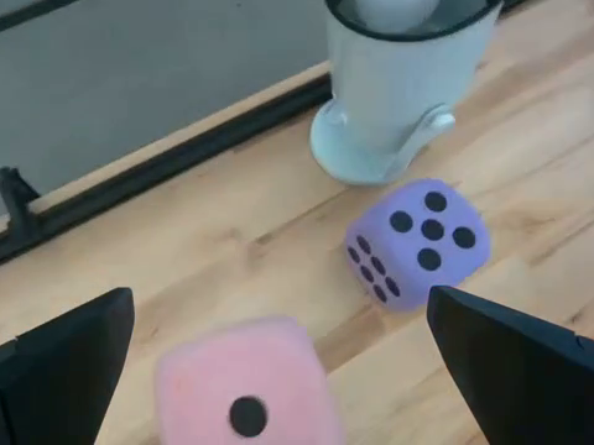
1. If you read the image row by row starting at the top edge, which of the pink die @ (243, 394) or the purple die @ (416, 245) comes up first?
the purple die
2. Once the picture is rotated 180 degrees, which would have the smaller top-origin y pixel value, the pink die @ (243, 394) or the purple die @ (416, 245)?
the pink die
3. If a sonar at the camera pinged, whose echo would come back last, the pink die @ (243, 394) or the purple die @ (416, 245)?
the purple die
4. To slide the pink die @ (243, 394) until it touches the purple die @ (416, 245), which way, right or left, must the pink die @ (243, 394) be pushed as seen in the image?
right
5. Is it untrue that the pink die @ (243, 394) is not left of the purple die @ (416, 245)?
yes
6. With one ping from a sonar on the camera, would it pick up the echo off the purple die @ (416, 245) before the one off the pink die @ (243, 394)?
no
